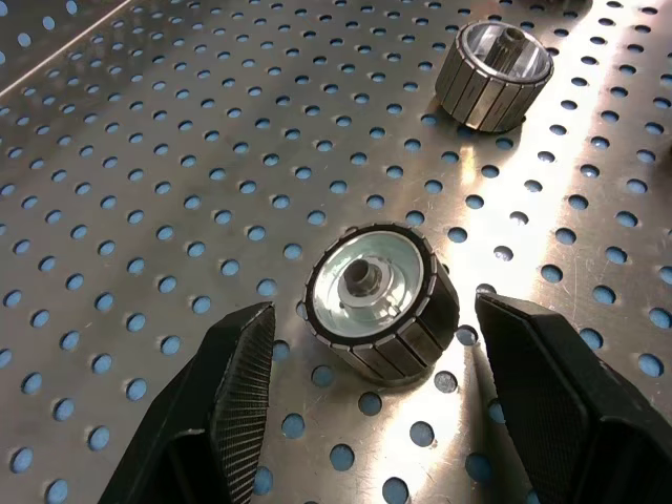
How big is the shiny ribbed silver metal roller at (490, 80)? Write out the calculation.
Actual span ≈ 3.9 cm
Endpoints: (468, 126), (517, 28)
Span in pixels = sqrt((517 - 468)^2 + (126 - 28)^2) = 110 px
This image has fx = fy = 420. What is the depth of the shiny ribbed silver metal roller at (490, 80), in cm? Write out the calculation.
Distance from the camera = focal length * actual span / span in pixels = 420 * 3.9 / 110 = 14.9 cm
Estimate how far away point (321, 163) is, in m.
0.166
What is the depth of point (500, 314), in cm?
9.2
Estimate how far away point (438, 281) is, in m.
0.098
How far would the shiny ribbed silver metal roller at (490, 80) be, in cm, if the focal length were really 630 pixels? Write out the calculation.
Distance from the camera = focal length * actual span / span in pixels = 630 * 3.9 / 110 = 22.3 cm
